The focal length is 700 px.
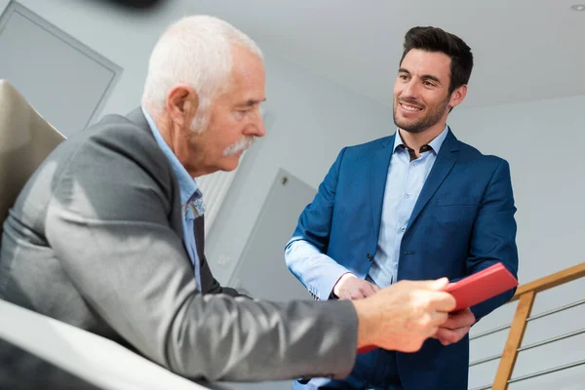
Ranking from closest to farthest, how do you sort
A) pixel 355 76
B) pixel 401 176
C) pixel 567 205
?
pixel 401 176
pixel 567 205
pixel 355 76

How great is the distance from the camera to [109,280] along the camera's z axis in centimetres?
98

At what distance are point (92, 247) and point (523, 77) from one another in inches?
200

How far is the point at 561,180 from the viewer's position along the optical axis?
5355mm

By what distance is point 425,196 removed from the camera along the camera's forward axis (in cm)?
210

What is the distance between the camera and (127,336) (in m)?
1.00

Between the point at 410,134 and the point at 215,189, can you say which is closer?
the point at 410,134

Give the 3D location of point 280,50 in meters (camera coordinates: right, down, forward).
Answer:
(-0.11, -1.29, 6.29)

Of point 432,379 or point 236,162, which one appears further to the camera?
point 432,379

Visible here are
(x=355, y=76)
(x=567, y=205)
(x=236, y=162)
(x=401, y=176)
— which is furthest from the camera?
(x=355, y=76)

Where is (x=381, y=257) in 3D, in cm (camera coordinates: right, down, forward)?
(26, 19, 208)

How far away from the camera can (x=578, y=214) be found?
5.12 m

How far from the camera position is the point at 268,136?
20.8 feet

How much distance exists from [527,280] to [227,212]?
8.20ft

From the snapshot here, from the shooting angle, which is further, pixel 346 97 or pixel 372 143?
pixel 346 97

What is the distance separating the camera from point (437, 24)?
17.2 ft

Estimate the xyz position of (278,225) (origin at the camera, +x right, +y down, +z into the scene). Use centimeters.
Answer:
(-13, 27, 628)

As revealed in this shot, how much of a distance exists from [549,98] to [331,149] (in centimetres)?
204

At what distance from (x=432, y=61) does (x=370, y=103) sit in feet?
15.3

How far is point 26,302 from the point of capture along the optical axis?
1086mm

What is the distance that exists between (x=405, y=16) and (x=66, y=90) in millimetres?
2722

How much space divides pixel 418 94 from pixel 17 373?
1774 millimetres

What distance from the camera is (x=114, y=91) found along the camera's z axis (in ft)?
18.9
